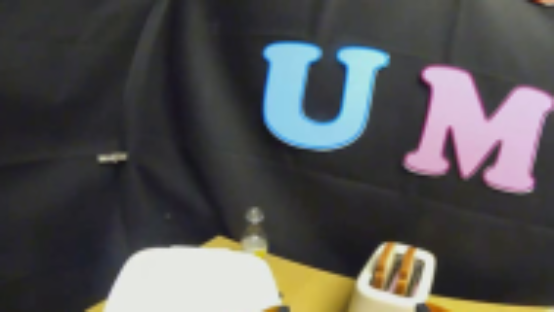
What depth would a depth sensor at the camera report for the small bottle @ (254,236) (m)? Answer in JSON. {"answer_m": 0.654}
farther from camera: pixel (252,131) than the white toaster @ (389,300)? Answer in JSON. {"answer": true}
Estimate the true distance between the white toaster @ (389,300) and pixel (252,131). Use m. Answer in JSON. {"answer_m": 0.596}
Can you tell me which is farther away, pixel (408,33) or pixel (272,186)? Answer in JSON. {"answer": "pixel (272,186)"}
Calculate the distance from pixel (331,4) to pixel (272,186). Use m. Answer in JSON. {"answer_m": 0.583}
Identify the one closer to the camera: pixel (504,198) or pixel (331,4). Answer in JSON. {"answer": "pixel (504,198)"}
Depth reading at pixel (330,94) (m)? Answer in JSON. {"answer_m": 0.685}
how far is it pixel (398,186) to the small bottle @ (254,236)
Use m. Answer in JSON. {"answer_m": 0.375}
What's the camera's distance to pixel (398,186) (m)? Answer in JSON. {"answer_m": 0.619}
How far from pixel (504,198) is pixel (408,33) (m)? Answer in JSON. {"answer_m": 0.523}
